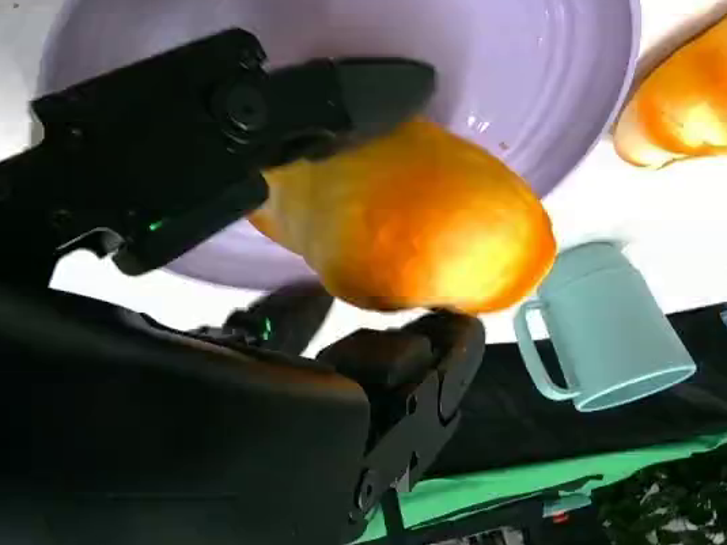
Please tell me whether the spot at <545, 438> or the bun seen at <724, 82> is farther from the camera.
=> The spot at <545, 438>
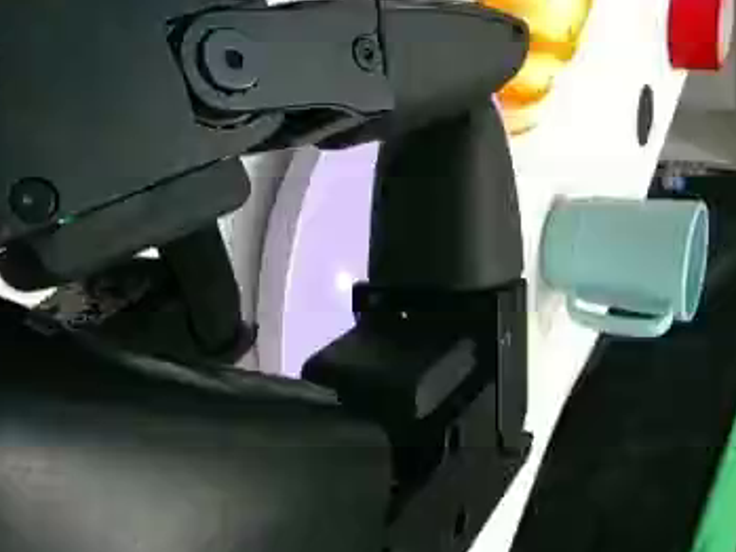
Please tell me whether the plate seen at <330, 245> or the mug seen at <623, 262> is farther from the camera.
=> The mug
